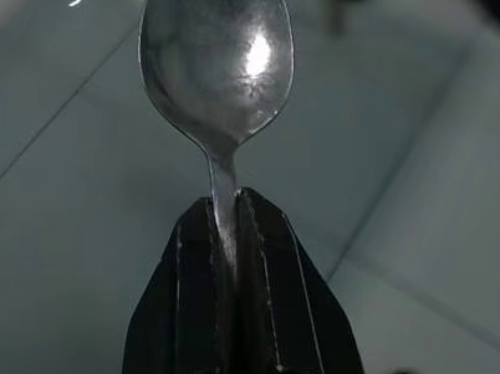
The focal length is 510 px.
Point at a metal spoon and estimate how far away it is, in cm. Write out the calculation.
Location: (217, 36)
Edge pixels: (158, 109), (290, 89)
Span in pixels = √((290 − 158)² + (109 − 89)²) = 134 px
Physical span ≈ 3.2 cm
Depth = focal length × physical span / span in pixels = 510 × 3.2 / 134 = 12.2 cm
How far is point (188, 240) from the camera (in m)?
0.09
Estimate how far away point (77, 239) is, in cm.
80.9
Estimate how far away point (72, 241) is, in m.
0.81
